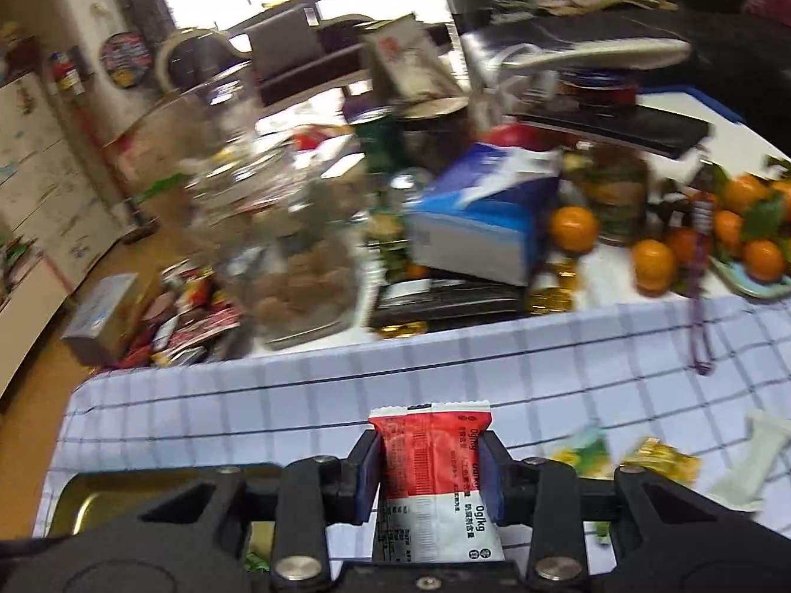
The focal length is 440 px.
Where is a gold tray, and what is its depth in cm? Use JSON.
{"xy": [92, 499], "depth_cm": 33.6}
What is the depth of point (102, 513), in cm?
32.5
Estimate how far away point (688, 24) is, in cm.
83.1
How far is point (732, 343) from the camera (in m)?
0.291
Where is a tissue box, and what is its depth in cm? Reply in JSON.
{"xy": [481, 221], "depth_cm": 34.0}
